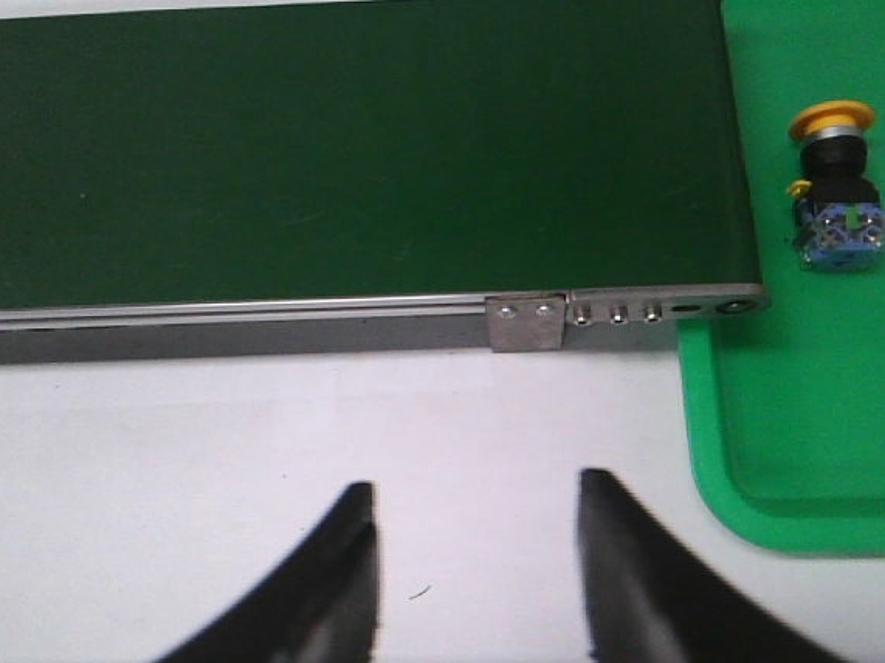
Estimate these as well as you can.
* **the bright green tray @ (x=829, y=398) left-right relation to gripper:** right
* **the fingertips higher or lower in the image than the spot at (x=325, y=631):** higher
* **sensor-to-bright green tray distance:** 34.8 centimeters
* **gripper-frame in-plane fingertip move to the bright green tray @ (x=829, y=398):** 15.7 centimeters to the right, 8.2 centimeters down
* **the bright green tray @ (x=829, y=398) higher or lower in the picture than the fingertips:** higher
